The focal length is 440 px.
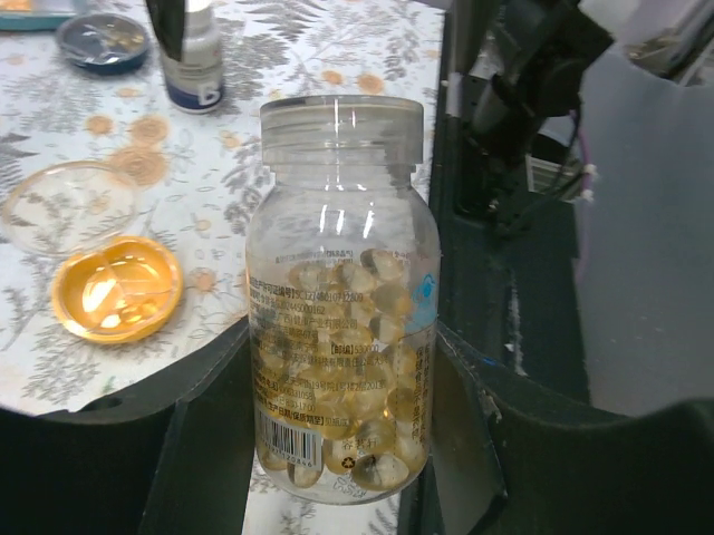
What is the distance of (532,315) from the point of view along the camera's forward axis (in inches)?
13.21

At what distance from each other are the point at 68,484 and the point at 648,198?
519 millimetres

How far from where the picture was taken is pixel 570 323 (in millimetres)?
338

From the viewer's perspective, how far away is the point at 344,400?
10.0cm

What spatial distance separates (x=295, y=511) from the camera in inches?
9.43

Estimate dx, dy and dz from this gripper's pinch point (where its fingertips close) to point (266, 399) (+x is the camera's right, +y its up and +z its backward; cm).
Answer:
(-1.9, -1.4, 4.1)

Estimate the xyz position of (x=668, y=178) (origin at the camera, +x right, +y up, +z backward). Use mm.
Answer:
(340, 98, -458)

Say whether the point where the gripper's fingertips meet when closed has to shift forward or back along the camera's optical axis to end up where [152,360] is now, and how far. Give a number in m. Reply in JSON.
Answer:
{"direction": "forward", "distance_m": 0.118}

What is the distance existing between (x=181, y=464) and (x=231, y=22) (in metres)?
0.49

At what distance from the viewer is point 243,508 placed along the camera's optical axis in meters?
0.12

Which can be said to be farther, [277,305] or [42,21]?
[42,21]

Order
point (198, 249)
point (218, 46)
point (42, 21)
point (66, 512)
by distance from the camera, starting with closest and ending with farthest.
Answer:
point (66, 512)
point (198, 249)
point (218, 46)
point (42, 21)

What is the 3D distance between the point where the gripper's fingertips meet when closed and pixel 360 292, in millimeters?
58

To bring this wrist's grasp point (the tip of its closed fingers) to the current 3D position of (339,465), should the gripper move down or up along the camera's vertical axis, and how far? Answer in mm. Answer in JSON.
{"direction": "down", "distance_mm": 29}

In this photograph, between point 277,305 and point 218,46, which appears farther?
point 218,46

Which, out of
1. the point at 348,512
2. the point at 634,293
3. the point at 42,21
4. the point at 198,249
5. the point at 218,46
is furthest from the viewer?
the point at 42,21

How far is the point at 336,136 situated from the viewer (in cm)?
8.7

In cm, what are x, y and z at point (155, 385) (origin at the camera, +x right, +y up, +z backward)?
(-3.8, -2.2, -8.5)

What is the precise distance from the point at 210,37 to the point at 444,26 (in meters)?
0.33

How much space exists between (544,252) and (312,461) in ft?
1.06

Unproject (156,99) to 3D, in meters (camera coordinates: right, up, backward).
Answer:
(-0.168, 0.151, -0.381)

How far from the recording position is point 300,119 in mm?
87

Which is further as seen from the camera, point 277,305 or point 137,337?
point 137,337

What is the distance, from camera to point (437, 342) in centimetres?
11.7

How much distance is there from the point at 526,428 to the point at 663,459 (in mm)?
22

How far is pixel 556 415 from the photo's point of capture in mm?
66

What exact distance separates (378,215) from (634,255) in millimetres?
389
